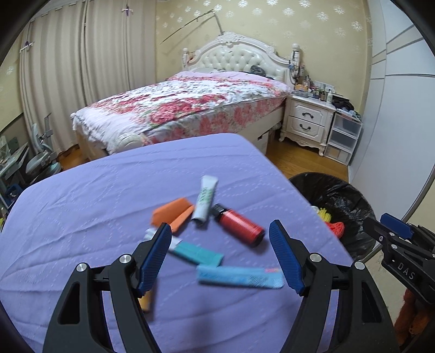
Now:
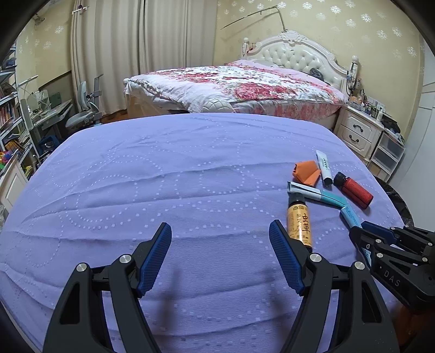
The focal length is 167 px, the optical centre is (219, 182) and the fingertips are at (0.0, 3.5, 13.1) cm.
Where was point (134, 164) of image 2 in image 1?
[50, 228]
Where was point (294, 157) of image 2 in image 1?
[170, 195]
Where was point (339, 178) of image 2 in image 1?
[216, 212]
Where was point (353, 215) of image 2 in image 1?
[218, 267]
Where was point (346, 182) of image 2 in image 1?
[223, 216]
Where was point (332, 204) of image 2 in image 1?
[187, 258]
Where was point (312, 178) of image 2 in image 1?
[176, 223]
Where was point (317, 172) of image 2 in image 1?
[188, 211]
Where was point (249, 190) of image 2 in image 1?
[114, 245]
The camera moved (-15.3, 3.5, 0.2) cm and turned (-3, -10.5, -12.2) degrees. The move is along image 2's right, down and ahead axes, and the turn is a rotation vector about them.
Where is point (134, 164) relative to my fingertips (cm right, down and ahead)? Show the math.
Same point in image 1: (50, 228)
Lens distortion: too large to triangulate
Depth: about 22.7 cm
Right of the camera: about -12.8 cm
Down from the camera: about -2.7 cm
Offset = (right, down, depth) - fingertips = (-12.8, -2.7, 22.7) - (0.0, 3.5, 13.1) = (-12.8, -6.2, 9.6) cm
Between the fingers? no
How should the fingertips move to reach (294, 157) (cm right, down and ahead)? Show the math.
Same point in image 1: (170, 195)
Lens distortion: too large to triangulate
Depth: about 25.4 cm
Right of the camera: about 12.3 cm
Down from the camera: about -4.1 cm
Offset = (right, down, depth) - fingertips = (12.3, -4.1, 25.4) - (0.0, 3.5, 13.1) = (12.3, -7.6, 12.3) cm
Between the fingers? no
